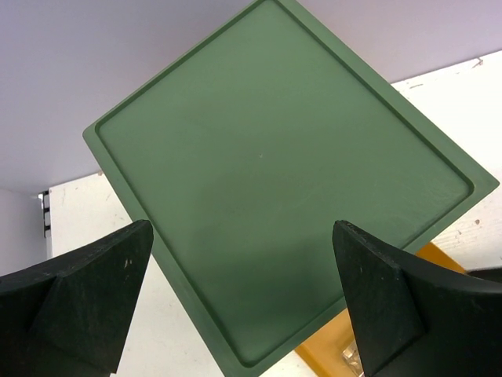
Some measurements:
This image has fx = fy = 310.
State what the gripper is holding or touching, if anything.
The gripper doesn't appear to be holding anything, as its two dark fingers are spread apart over the panel.
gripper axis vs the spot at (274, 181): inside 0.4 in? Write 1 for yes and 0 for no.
0
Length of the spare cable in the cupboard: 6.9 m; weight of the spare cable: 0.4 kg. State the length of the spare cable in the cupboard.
The spare cable in the cupboard is 6.9 m long.
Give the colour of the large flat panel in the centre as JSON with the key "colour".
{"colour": "green"}
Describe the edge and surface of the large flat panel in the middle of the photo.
It has a smooth, plain surface bordered by a raised rim with a groove along its inside.
